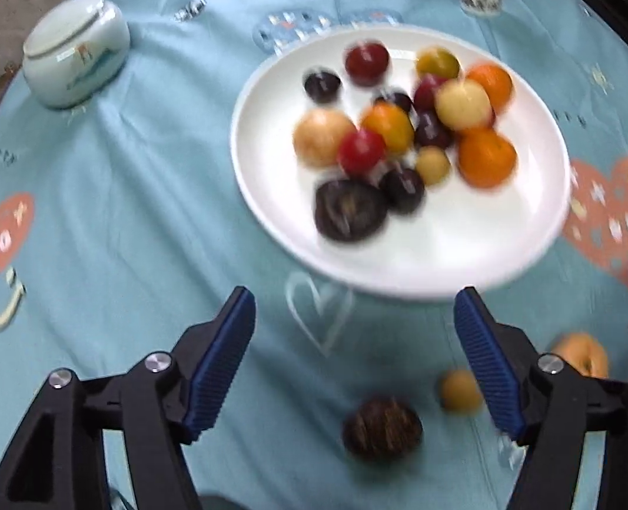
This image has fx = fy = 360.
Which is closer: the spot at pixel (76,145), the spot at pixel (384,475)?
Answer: the spot at pixel (384,475)
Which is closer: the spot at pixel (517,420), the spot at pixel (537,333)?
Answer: the spot at pixel (517,420)
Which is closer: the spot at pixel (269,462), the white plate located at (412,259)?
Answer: the spot at pixel (269,462)
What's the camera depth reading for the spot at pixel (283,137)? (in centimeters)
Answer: about 26.2 centimeters
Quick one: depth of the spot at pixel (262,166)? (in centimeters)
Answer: about 24.2 centimeters
